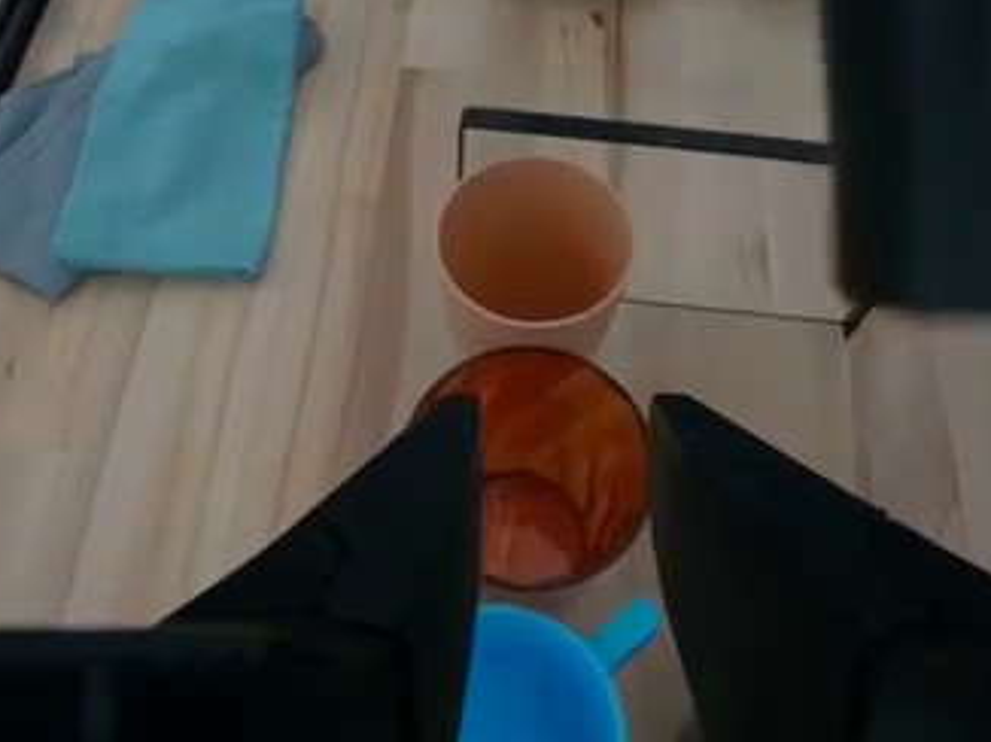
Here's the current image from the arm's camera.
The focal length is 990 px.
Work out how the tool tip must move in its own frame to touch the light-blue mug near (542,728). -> right 0.7 cm; down 21.1 cm; forward 17.4 cm
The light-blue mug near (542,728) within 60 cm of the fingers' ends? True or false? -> true
